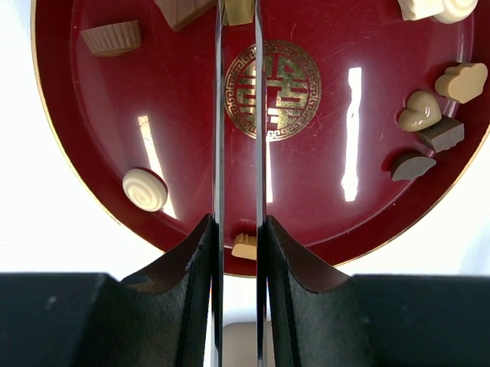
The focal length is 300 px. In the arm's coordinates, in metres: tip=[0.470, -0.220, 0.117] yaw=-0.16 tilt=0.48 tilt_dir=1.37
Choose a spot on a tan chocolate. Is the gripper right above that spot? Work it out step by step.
Tan chocolate: at (462, 84)
Going straight down, the gripper lands at: (237, 161)
Error right in the image ≈ 0.150 m
Error up in the image ≈ 0.061 m
Image right, in the arm's axes = (cos(yaw), sin(yaw)) = (cos(-0.16), sin(-0.16)) = (0.987, -0.159)
Image up, in the arm's axes = (-sin(yaw), cos(yaw)) = (0.159, 0.987)
Move = error right × image right + error up × image up = 0.150 × (0.987, -0.159) + 0.061 × (0.159, 0.987) = (0.158, 0.036) m
Goal = tip + move = (0.470, -0.220) + (0.158, 0.036) = (0.628, -0.184) m
Length of the move = √(0.158² + 0.036²) = 0.162 m
Lined up (within 0.02 m)? 0.162 ≥ 0.02, so no
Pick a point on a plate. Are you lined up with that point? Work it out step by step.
Plate: at (346, 63)
Going straight down, the gripper lands at: (237, 161)
Error right in the image ≈ 0.076 m
Error up in the image ≈ 0.073 m
Image right, in the arm's axes = (cos(yaw), sin(yaw)) = (cos(-0.16), sin(-0.16)) = (0.987, -0.159)
Image up, in the arm's axes = (-sin(yaw), cos(yaw)) = (0.159, 0.987)
Move = error right × image right + error up × image up = 0.076 × (0.987, -0.159) + 0.073 × (0.159, 0.987) = (0.087, 0.060) m
Goal = tip + move = (0.470, -0.220) + (0.087, 0.060) = (0.557, -0.160) m
Length of the move = √(0.087² + 0.060²) = 0.106 m
Lined up (within 0.02 m)? 0.106 ≥ 0.02, so no
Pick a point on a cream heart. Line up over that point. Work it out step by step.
Cream heart: at (423, 114)
Going straight down, the gripper lands at: (237, 161)
Error right in the image ≈ 0.132 m
Error up in the image ≈ 0.040 m
Image right, in the arm's axes = (cos(yaw), sin(yaw)) = (cos(-0.16), sin(-0.16)) = (0.987, -0.159)
Image up, in the arm's axes = (-sin(yaw), cos(yaw)) = (0.159, 0.987)
Move = error right × image right + error up × image up = 0.132 × (0.987, -0.159) + 0.040 × (0.159, 0.987) = (0.137, 0.018) m
Goal = tip + move = (0.470, -0.220) + (0.137, 0.018) = (0.607, -0.202) m
Length of the move = √(0.137² + 0.018²) = 0.138 m
Lined up already (within 0.02 m)? 0.138 ≥ 0.02, so no
